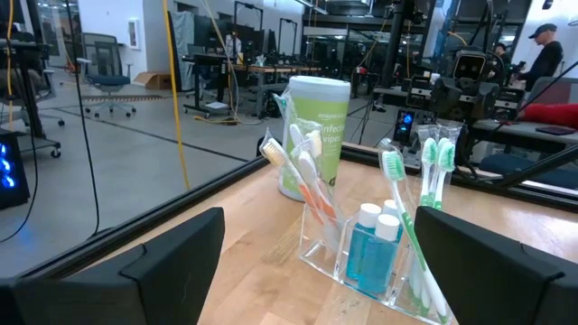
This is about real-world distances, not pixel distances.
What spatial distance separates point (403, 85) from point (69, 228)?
2.038 metres

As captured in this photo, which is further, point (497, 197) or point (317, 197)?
point (497, 197)

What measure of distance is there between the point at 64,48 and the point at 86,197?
333.2 cm

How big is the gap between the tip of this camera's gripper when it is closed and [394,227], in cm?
21.8

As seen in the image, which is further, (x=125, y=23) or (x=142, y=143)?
(x=125, y=23)

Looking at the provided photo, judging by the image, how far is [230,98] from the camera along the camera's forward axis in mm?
4816

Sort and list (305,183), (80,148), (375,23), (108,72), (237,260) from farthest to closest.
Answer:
(375,23)
(108,72)
(80,148)
(237,260)
(305,183)

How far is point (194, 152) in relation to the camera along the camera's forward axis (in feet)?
10.398

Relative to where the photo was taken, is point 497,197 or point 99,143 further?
point 99,143

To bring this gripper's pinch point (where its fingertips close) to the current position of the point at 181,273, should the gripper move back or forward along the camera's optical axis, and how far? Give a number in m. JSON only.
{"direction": "back", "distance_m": 0.035}

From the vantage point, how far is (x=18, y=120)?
2892 mm

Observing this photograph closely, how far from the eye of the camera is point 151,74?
5.979 m

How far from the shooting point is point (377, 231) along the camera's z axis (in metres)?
0.310

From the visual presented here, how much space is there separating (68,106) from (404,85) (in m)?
4.687

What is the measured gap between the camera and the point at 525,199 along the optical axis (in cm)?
62.4

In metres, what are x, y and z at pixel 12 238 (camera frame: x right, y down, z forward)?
(-1.551, 0.408, 1.608)

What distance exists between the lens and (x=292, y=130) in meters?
0.349

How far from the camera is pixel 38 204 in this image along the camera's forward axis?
1.946 m

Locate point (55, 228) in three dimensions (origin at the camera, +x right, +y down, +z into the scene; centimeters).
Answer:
(-140.3, 37.7, 171.8)

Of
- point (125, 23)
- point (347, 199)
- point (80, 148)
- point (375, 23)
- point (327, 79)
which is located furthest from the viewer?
point (125, 23)

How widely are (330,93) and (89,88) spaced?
521.4cm

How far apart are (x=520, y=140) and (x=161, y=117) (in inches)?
174.07

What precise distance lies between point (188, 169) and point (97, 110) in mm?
2512

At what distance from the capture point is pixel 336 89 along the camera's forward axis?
463 millimetres

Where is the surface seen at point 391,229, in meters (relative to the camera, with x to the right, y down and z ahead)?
(0.103, 0.066, 0.300)

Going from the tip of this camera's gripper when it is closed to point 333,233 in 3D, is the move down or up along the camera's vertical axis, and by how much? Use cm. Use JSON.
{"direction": "down", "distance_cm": 6.2}

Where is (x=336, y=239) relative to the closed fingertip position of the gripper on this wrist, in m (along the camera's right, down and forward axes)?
(0.044, 0.071, 0.244)
